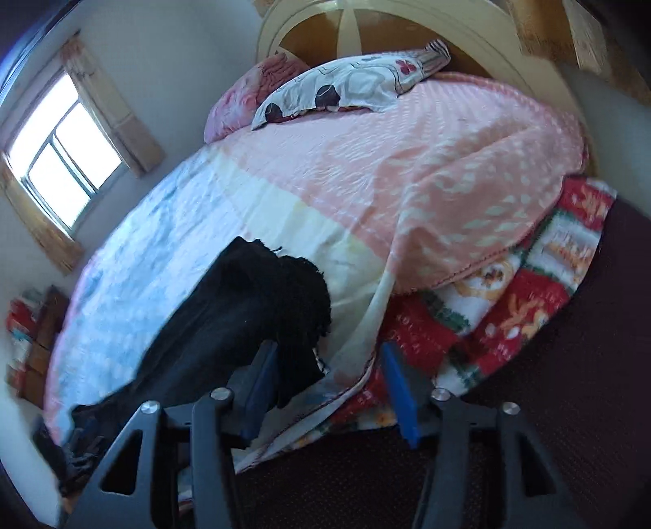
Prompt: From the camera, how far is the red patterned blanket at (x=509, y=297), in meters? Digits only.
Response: 0.14

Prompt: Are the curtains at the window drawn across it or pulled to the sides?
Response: The curtains are pulled to the sides, leaving the window uncovered.

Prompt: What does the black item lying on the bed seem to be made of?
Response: It seems to be made of soft fabric.

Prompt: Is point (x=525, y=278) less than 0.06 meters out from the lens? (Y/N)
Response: N

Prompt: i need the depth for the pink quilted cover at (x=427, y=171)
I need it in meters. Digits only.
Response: 0.16

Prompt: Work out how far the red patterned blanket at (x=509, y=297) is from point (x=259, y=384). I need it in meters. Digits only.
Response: 0.16

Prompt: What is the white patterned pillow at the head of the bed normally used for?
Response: It is normally used to support a person's head while they rest or sleep.

